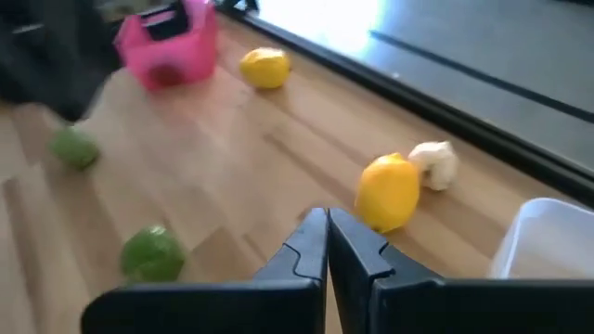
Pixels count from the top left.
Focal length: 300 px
Query: How far from the lemon at (x=386, y=199) is the green lime at (x=151, y=260)? No need to be exact. Spell it out.
Result: seven inches
Query: Let me know the depth of the pink basket. No need to be exact. Spell it out.
Result: sixteen inches
Query: The white garlic bulb — depth? No need to be exact. Spell it out.
Result: ten inches
Query: Could you tell me whether the white garlic bulb would fit into a gap 3 inches wide?
Result: yes
